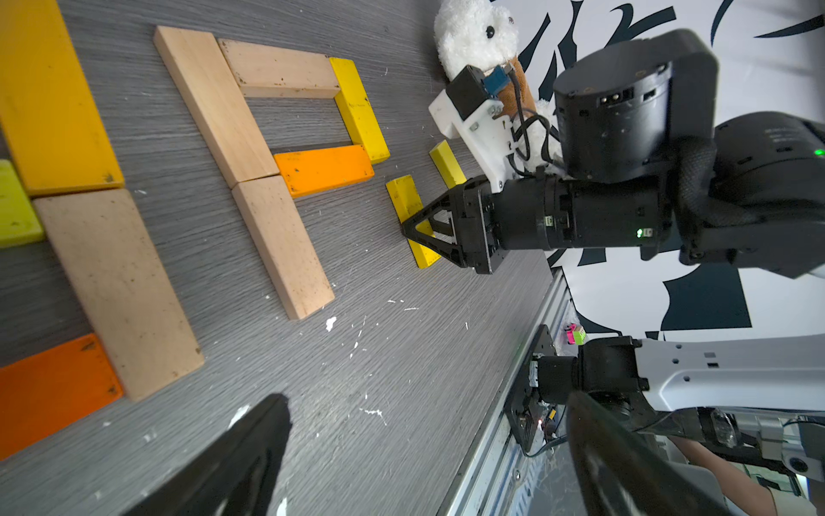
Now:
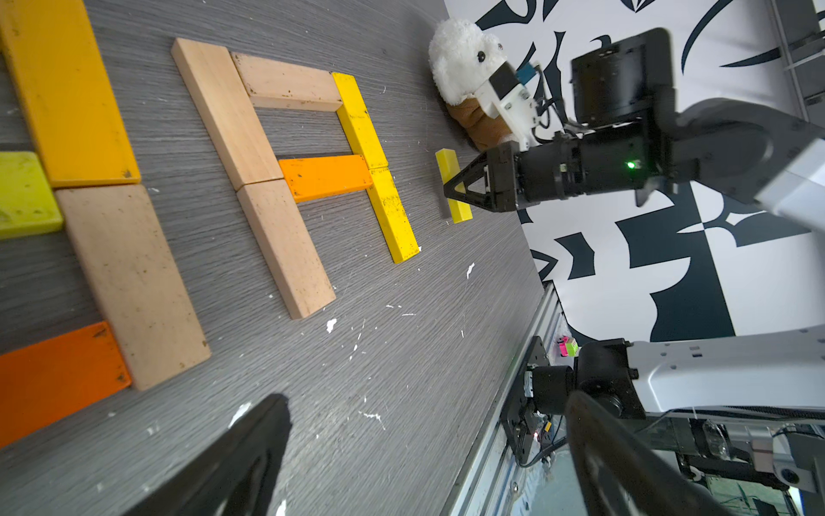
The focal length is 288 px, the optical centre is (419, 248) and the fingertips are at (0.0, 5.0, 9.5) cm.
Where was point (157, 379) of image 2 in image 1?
[151, 388]
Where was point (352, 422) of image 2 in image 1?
[353, 419]
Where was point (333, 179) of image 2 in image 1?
[332, 171]
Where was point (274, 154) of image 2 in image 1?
[269, 148]
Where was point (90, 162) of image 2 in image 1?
[68, 167]
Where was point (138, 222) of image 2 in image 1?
[123, 229]
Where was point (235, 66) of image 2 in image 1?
[223, 54]
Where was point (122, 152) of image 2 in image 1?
[102, 155]
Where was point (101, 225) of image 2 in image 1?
[83, 234]
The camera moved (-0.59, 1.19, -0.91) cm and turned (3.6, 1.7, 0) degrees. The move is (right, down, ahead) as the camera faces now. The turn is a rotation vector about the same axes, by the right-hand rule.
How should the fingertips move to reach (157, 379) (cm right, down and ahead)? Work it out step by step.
Same point in image 1: (151, 388)
Lens distortion: small
Corrected for the turn = (151, 388) rotated by (-3.6, -1.7, 0) degrees = (125, 416)
Shift in y = 416 - 379 = 37 px
Pixels from centre = 416 - 248 = 168 px
Depth = (focal length · move down - pixels from centre · move ahead) / shift = (288 · 1.19 - 168 · (-0.91)) / 37 = (342.72 - (-152.88)) / 37 = 495.6 / 37 = 13.4 cm
Right of the camera ≈ -12.2 cm
Down from the camera ≈ 5.7 cm
Offset = (right, down, depth) - fingertips = (-12.2, 5.7, 13.4) - (0.0, 5.0, 9.5) = (-12.2, 0.7, 3.9) cm
Would closing now pinch that exact spot? no
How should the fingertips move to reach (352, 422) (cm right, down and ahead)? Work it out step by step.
Same point in image 1: (353, 419)
Lens distortion: small
Corrected for the turn = (353, 419) rotated by (-3.6, -1.7, 0) degrees = (341, 446)
Shift in y = 446 - 422 = 24 px
Pixels from centre = 446 - 248 = 198 px
Depth = (focal length · move down - pixels from centre · move ahead) / shift = (288 · 1.19 - 198 · (-0.91)) / 24 = (342.72 - (-180.18)) / 24 = 522.9 / 24 = 21.8 cm
Right of the camera ≈ -5.1 cm
Down from the camera ≈ 12.3 cm
Offset = (right, down, depth) - fingertips = (-5.1, 12.3, 21.8) - (0.0, 5.0, 9.5) = (-5.1, 7.3, 12.3) cm
Would closing now pinch that exact spot? no
